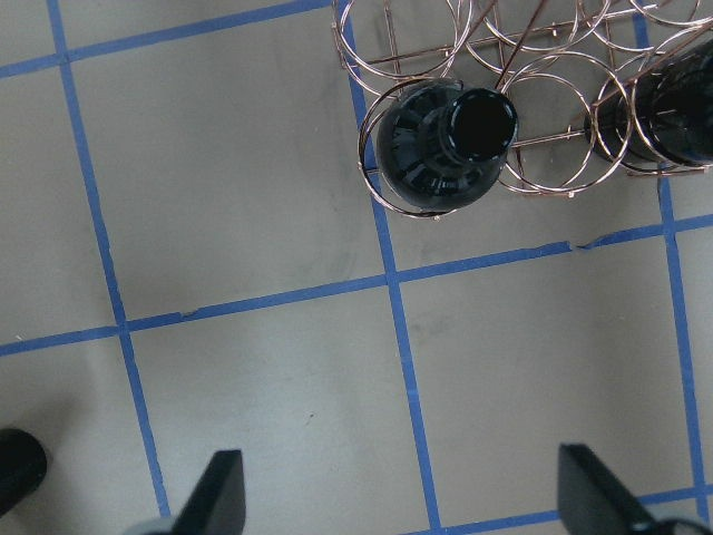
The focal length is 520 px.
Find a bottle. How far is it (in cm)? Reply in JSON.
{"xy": [447, 134], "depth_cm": 18.6}
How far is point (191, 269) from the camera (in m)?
0.453
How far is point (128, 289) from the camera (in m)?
0.457
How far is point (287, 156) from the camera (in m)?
0.439
